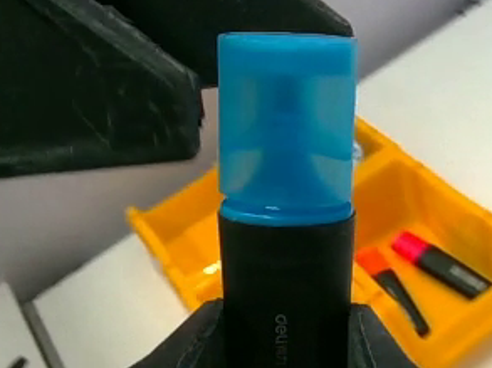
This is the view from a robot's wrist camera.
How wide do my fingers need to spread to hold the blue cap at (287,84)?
About 25 mm across.

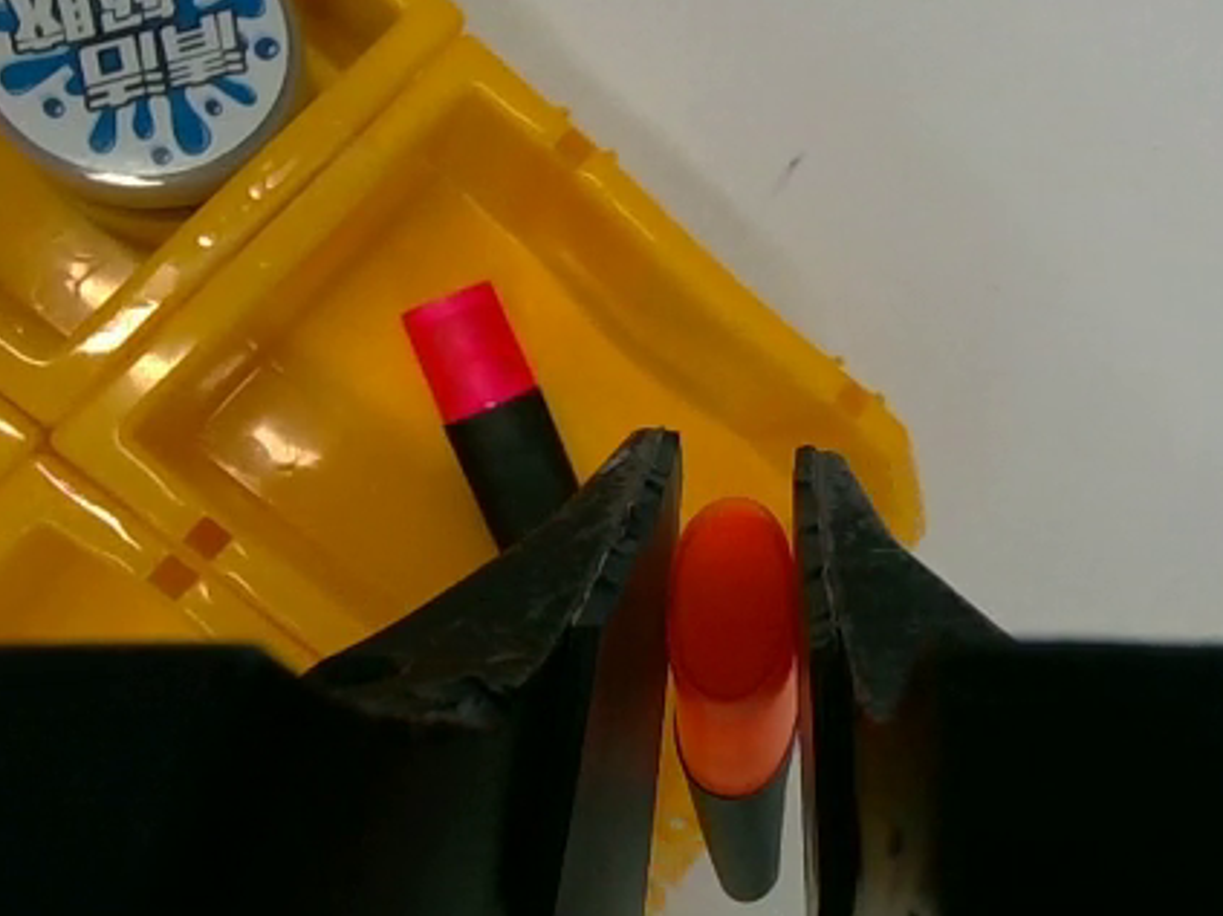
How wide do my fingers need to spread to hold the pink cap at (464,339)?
About 26 mm across.

